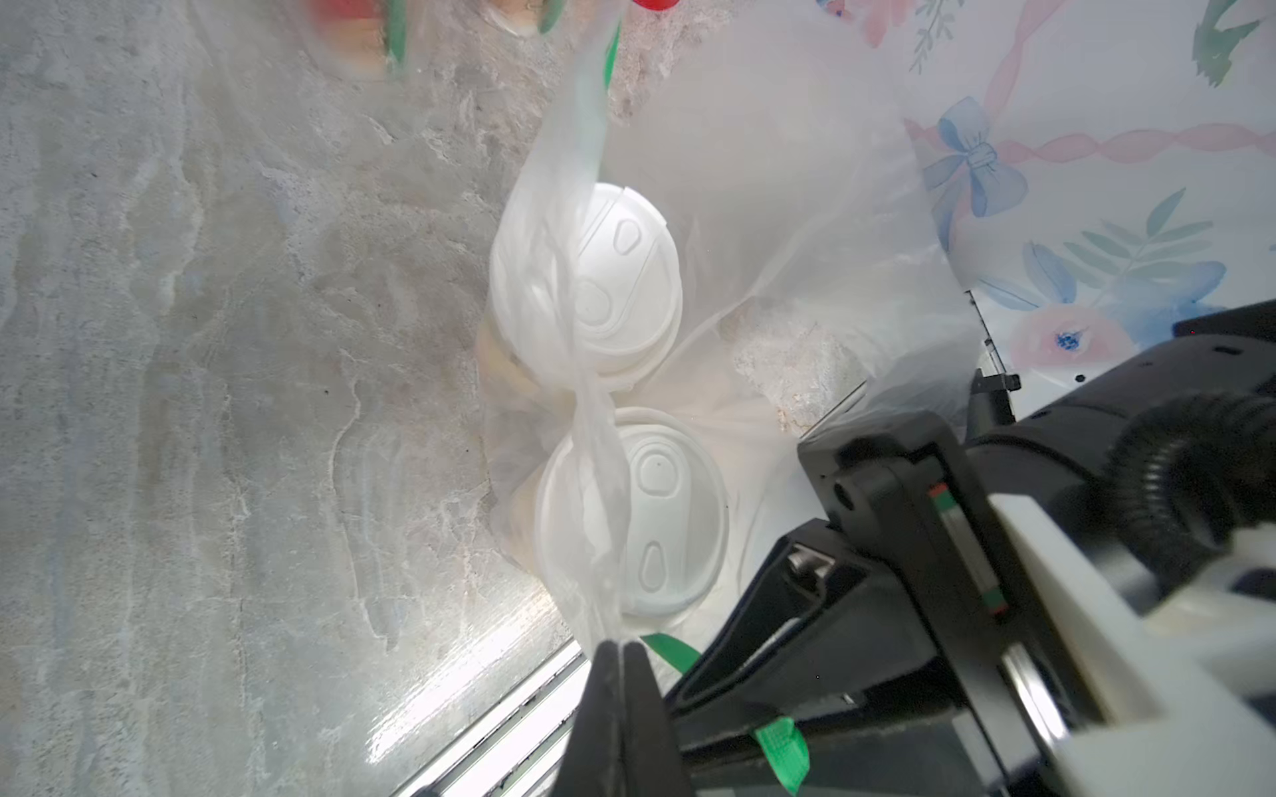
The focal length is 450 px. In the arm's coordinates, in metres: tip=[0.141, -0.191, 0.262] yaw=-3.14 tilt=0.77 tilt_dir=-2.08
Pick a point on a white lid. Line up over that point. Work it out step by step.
White lid: pixel (675, 546)
Where the gripper would land: (477, 544)
Gap right in the picture ≈ 0.053 m
Gap up in the picture ≈ 0.013 m
Picture right, in the arm's axes = (cos(yaw), sin(yaw)) = (cos(-3.14), sin(-3.14)) = (-1.000, -0.002)
Picture up, in the arm's axes = (-sin(yaw), cos(yaw)) = (0.002, -1.000)
Move = gap right × picture right + gap up × picture up = 0.053 × (-1.000, -0.002) + 0.013 × (0.002, -1.000) = (-0.053, -0.013) m
New position = tip + move = (0.141, -0.191) + (-0.053, -0.013) = (0.088, -0.204) m
Distance to move = √((-0.053)² + (-0.013)²) = 0.055 m
Lined up before the move (within 0.02 m)? 0.055 ≥ 0.02, so no
